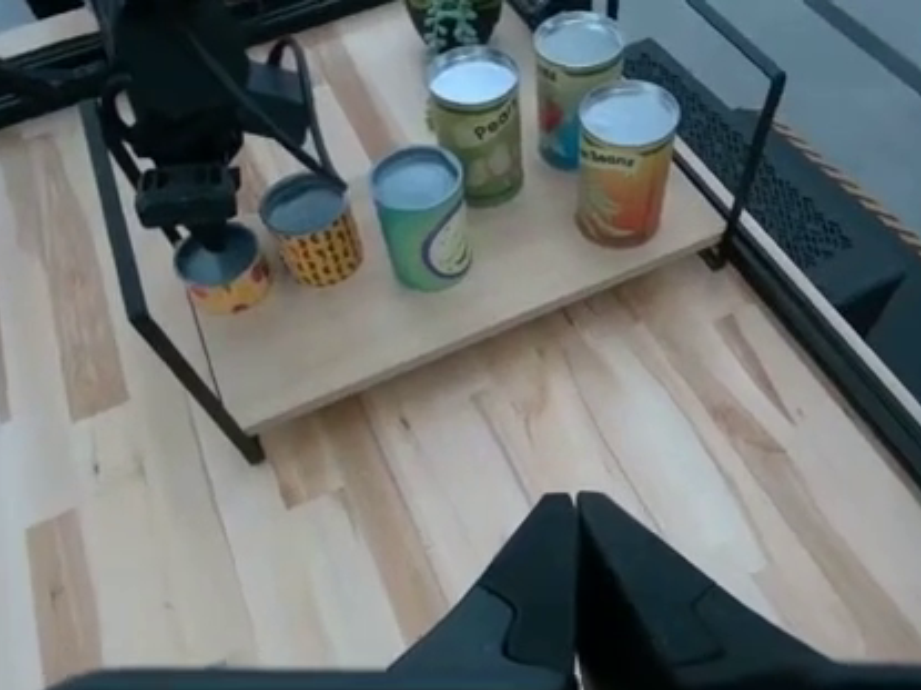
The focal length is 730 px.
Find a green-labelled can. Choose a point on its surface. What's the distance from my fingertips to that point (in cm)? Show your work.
Where the fingertips would meet: pixel (572, 528), depth ≈ 10.9 cm
Green-labelled can: pixel (416, 178), depth ≈ 50.3 cm
Forward = object depth - fingertip depth = 50.3 - 10.9 = 39.4 cm
Right of the fingertips ≈ -7.0 cm
Down from the fingertips ≈ -17.6 cm
Distance = sqrt(forward^2 + right^2 + down^2) = sqrt(39.4^2 + (-7.0)^2 + (-17.6)^2) = 43.7 cm
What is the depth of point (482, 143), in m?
0.534
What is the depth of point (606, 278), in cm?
54.6
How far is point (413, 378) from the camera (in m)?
0.562
